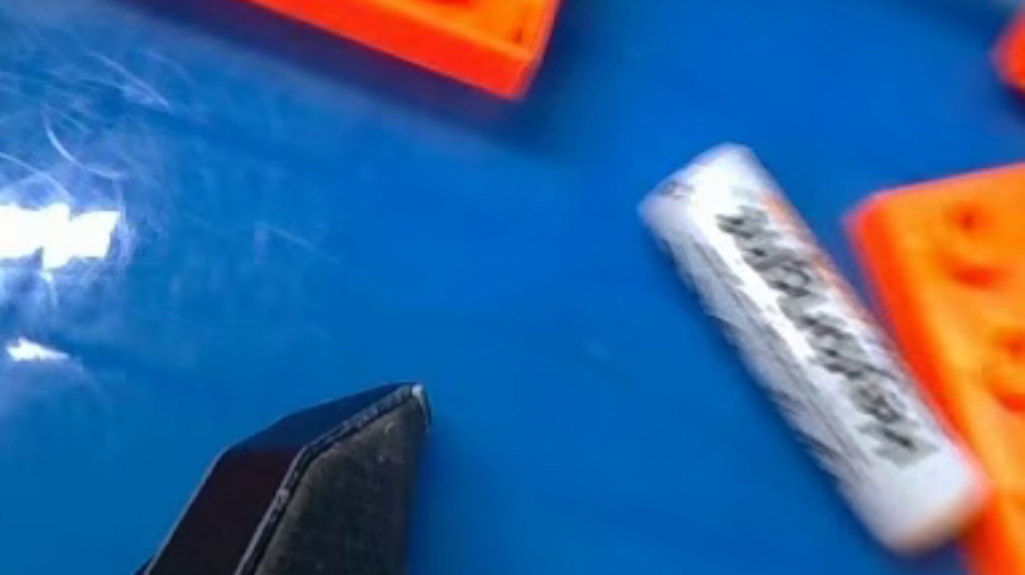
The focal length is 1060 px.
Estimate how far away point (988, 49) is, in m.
0.146
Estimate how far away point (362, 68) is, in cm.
11.1
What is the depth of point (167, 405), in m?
0.097
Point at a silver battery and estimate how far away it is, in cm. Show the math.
Location: (817, 346)
Edges: (683, 166), (948, 535)
Size in pixels = √((948 - 683)² + (535 - 166)²) = 454 px
Physical size ≈ 4.8 cm
Depth = focal length · physical size / size in pixels = 1060 · 4.8 / 454 = 11.2 cm
